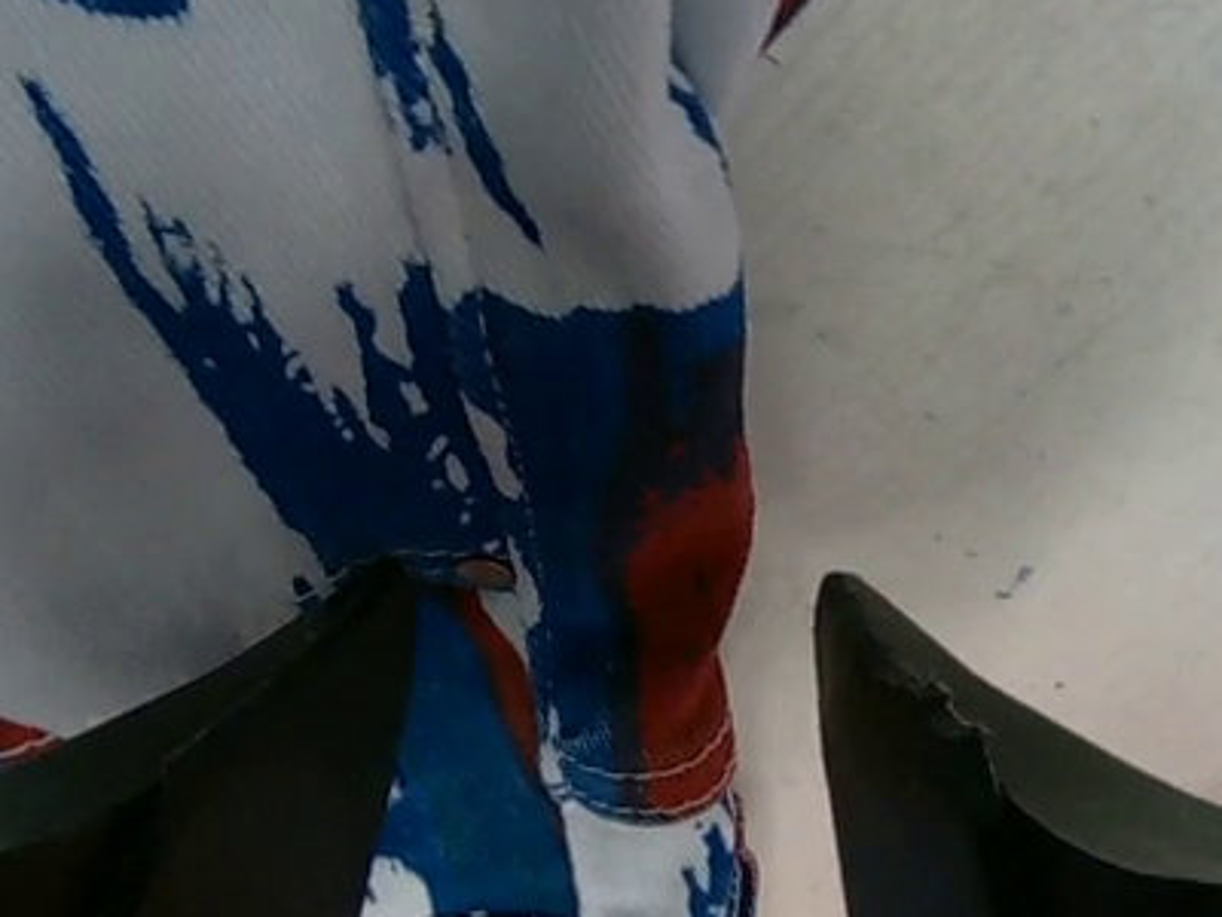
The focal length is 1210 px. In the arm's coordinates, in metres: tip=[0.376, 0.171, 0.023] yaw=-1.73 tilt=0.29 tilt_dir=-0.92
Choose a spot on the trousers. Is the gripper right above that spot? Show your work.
Trousers: pixel (630, 615)
Spot straight below the gripper: (598, 580)
Gap right in the image ≈ 0.001 m
Gap up in the image ≈ 0.012 m (measured in the arm's xy plane; from this camera angle, the point appears below the landing spot)
Image right, in the arm's axes = (cos(yaw), sin(yaw)) = (cos(-1.73), sin(-1.73)) = (-0.159, -0.987)
Image up, in the arm's axes = (-sin(yaw), cos(yaw)) = (0.987, -0.159)
Move = gap right · image right + gap up · image up = 0.001 · (-0.159, -0.987) + 0.012 · (0.987, -0.159) = (0.012, -0.003) m
Goal = tip + move = (0.376, 0.171) + (0.012, -0.003) = (0.388, 0.168) m
Distance to move = √(0.012² + (-0.003)²) = 0.012 m
Lined up (within 0.02 m)? 0.012 < 0.02, so yes
